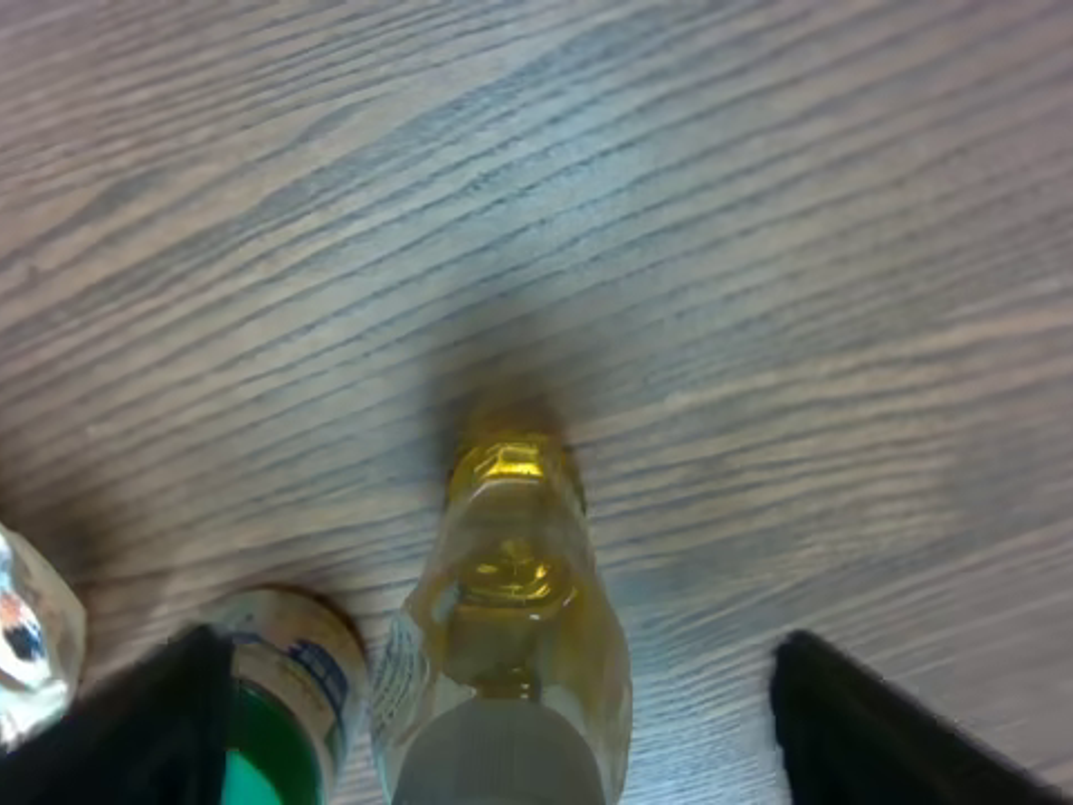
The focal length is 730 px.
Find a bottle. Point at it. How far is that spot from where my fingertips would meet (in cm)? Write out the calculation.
Where the fingertips would meet: pixel (516, 665), depth ~ 9.5 cm
Bottle: pixel (504, 671), depth ~ 10.4 cm
Forward = object depth - fingertip depth = 10.4 - 9.5 = 0.9 cm
Right of the fingertips ~ -0.2 cm
Down from the fingertips ~ 0.4 cm
Distance = sqrt(forward**2 + right**2 + down**2) = sqrt(0.9**2 + (-0.2)**2 + 0.4**2) = 1.0 cm
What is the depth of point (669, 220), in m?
0.232
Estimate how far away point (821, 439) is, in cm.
24.0
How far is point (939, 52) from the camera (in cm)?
22.5
